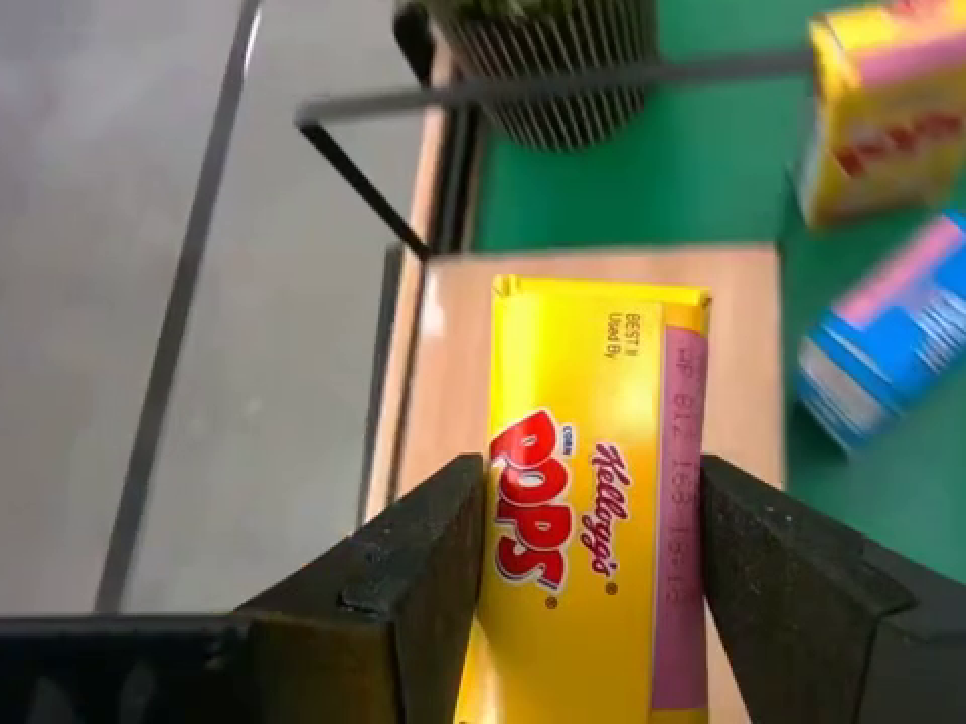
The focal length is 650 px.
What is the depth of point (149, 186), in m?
1.738
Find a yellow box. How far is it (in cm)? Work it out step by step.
Pixel: (588, 640)
Edges: (488, 499), (699, 501)
Apparent span = sqrt((699 - 488)**2 + (501 - 499)**2) = 211 px
Actual span ~ 3.2 cm
Distance = focal length * actual span / apparent span = 650 * 3.2 / 211 = 9.9 cm
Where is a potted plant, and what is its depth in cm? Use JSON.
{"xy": [516, 39], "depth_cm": 35.1}
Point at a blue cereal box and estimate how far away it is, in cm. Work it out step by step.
Pixel: (928, 308)
Edges: (866, 278), (947, 370)
Apparent span = sqrt((947 - 866)**2 + (370 - 278)**2) = 123 px
Actual span ~ 4.3 cm
Distance = focal length * actual span / apparent span = 650 * 4.3 / 123 = 22.7 cm
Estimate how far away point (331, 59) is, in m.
1.690
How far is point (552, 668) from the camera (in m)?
0.092
